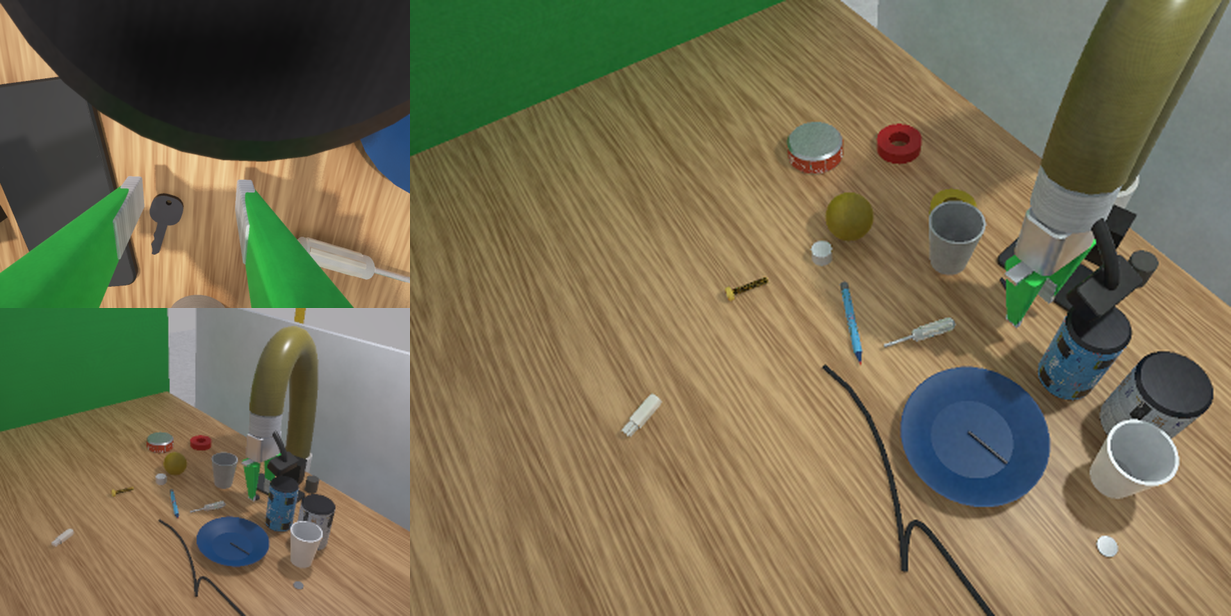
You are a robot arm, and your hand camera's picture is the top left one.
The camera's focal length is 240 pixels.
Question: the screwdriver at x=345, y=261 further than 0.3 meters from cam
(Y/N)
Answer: N

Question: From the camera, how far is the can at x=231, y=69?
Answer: 0.026 meters

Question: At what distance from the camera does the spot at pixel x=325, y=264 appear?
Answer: 0.163 meters

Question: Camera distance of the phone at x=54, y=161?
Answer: 0.153 meters

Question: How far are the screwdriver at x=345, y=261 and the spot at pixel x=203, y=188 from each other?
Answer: 0.106 meters

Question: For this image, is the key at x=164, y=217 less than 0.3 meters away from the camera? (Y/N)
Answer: Y

